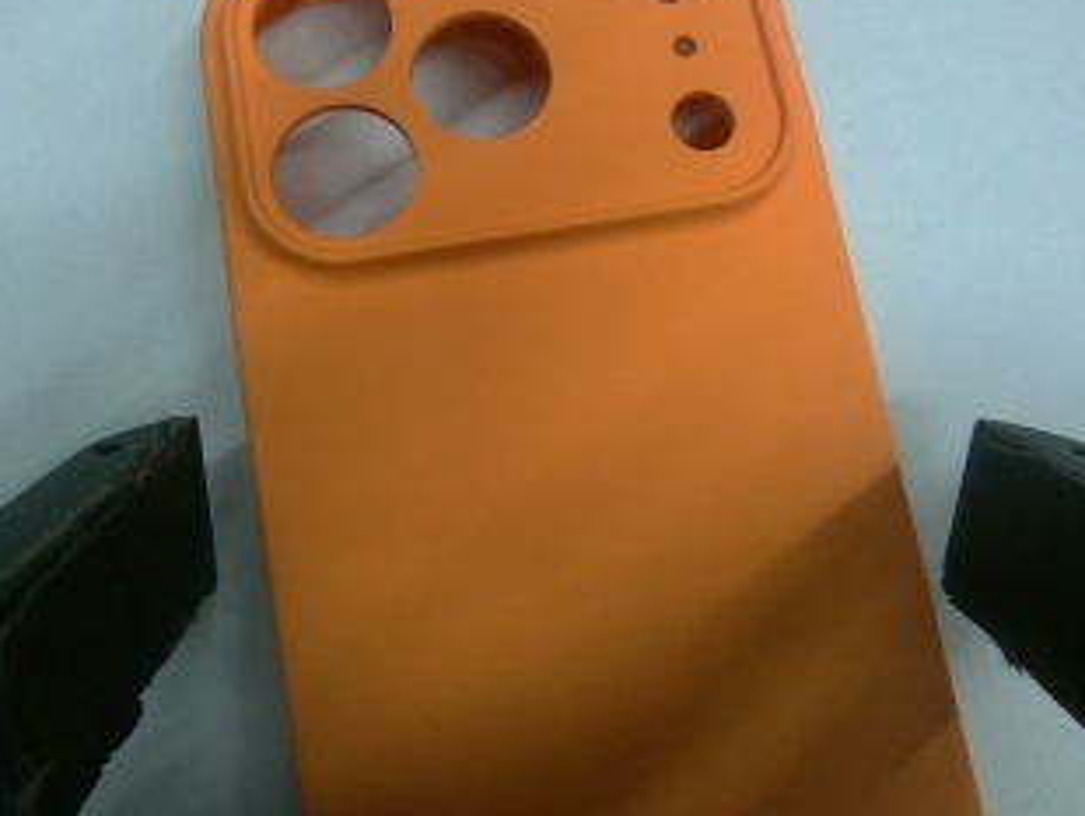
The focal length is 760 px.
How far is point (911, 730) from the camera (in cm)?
8.5
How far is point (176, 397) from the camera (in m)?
0.101
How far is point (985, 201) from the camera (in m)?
0.108
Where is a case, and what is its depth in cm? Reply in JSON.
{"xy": [575, 467], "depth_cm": 8.7}
